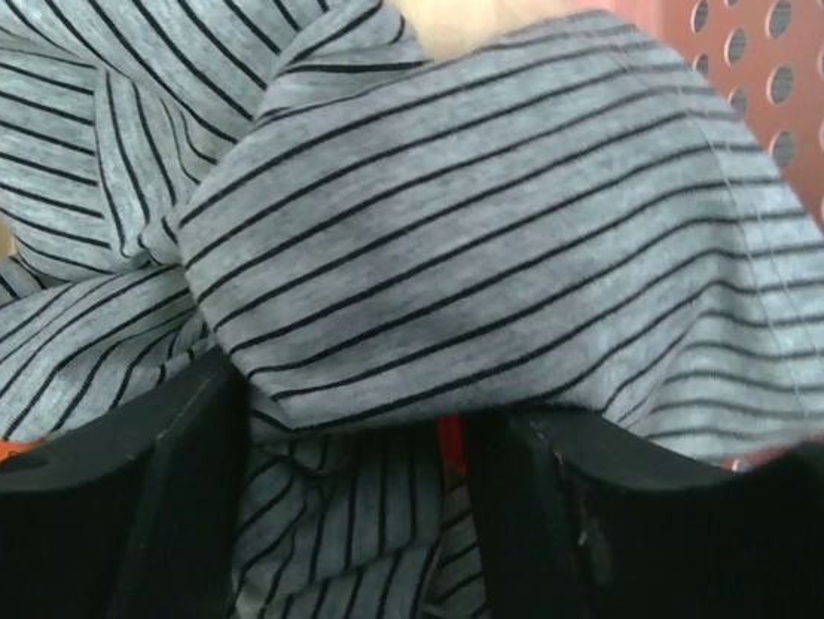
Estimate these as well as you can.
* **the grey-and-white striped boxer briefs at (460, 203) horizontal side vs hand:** right
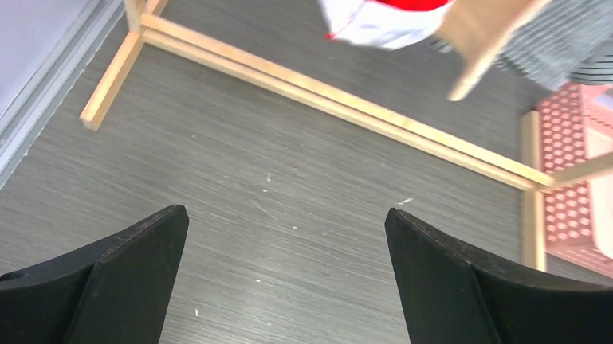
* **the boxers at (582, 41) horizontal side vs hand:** right
